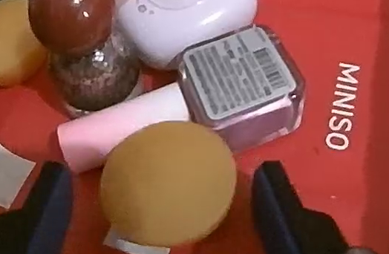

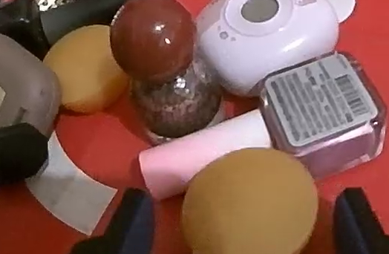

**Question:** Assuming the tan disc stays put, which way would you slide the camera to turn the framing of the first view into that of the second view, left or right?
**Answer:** Left.

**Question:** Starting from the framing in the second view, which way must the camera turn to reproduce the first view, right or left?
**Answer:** Right.

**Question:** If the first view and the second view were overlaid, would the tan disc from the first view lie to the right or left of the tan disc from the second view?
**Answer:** Left.

